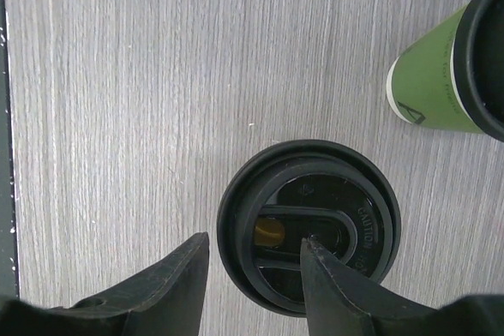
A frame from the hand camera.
Quick one: fingertip distance to the black lid at column 301, row 189? Use mm.
=> 35
Quick one: fingertip distance to the cup at column 462, row 78? Use mm.
=> 125
